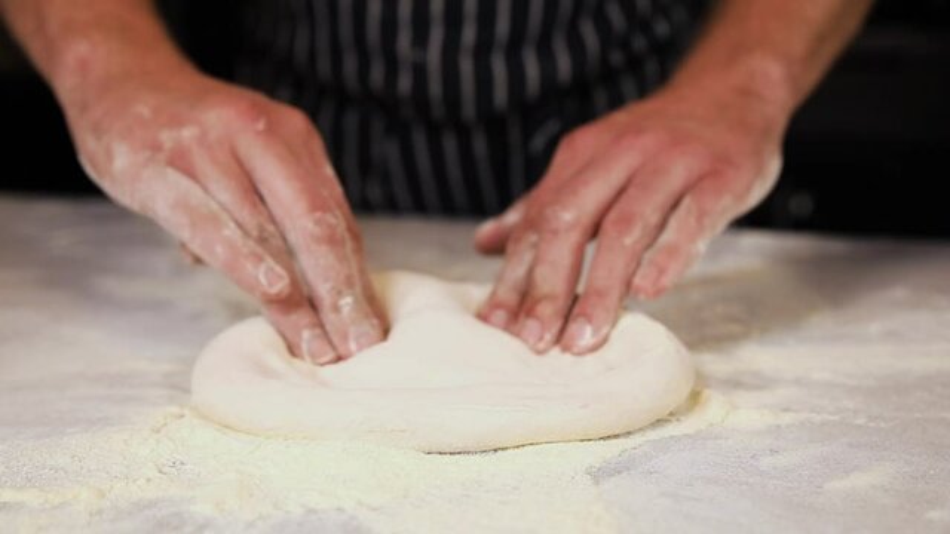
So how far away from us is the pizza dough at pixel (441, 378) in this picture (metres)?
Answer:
Roughly 0.867 m
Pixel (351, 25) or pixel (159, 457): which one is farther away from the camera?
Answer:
Pixel (351, 25)
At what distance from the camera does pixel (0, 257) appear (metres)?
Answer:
Roughly 1.131 m
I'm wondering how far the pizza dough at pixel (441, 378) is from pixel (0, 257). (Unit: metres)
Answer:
Roughly 0.375 m
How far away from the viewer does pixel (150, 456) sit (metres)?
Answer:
Roughly 0.833 m
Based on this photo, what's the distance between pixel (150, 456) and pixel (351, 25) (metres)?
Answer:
Roughly 0.416 m
